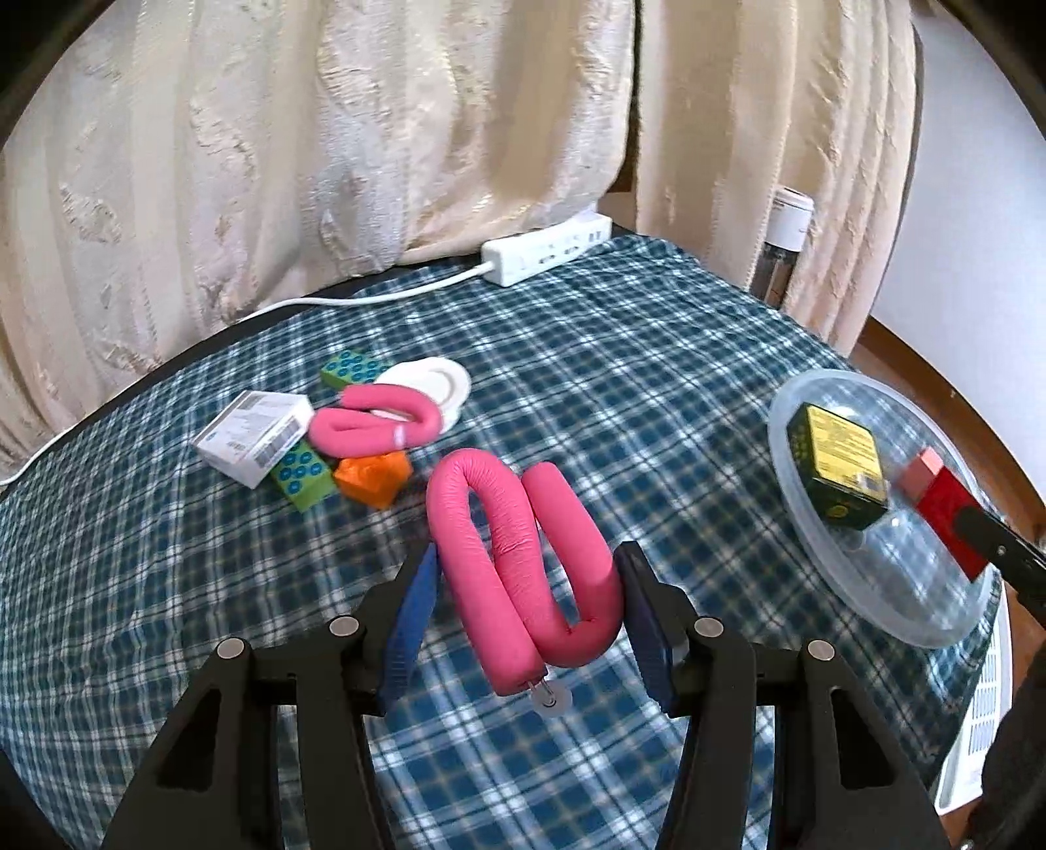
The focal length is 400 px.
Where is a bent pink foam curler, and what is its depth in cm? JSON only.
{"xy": [514, 621], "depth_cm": 9.7}
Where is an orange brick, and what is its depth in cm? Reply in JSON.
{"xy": [376, 479], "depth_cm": 20.4}
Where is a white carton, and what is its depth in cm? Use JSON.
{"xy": [248, 438], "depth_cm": 19.7}
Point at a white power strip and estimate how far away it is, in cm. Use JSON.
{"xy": [517, 257], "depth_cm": 37.4}
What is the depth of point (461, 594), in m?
0.102
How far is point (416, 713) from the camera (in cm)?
14.0
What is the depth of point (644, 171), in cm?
45.4
